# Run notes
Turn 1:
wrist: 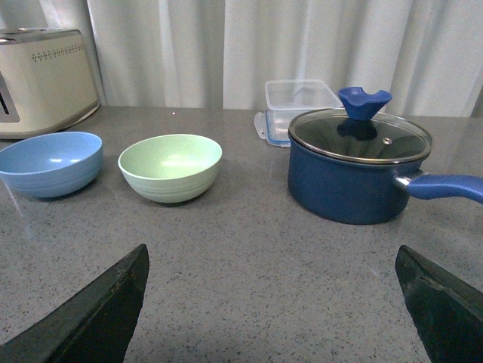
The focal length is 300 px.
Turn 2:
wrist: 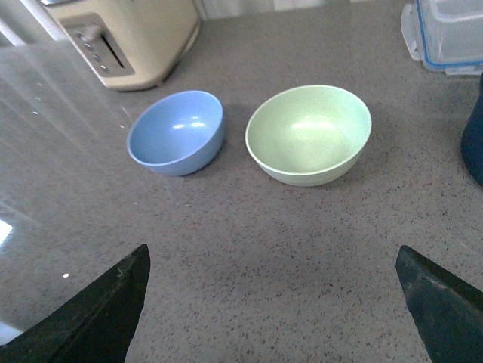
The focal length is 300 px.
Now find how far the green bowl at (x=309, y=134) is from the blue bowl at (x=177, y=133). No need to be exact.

roughly 19cm

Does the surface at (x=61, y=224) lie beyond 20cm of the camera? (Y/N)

Y

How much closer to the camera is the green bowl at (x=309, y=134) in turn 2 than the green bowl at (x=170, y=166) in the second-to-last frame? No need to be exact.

7cm

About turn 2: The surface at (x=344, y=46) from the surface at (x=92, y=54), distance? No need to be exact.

roughly 42cm

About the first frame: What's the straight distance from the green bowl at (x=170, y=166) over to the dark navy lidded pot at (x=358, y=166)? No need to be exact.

roughly 26cm

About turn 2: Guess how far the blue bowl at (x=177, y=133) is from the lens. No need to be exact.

roughly 44cm

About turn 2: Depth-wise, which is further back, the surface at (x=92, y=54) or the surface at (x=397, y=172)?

the surface at (x=92, y=54)

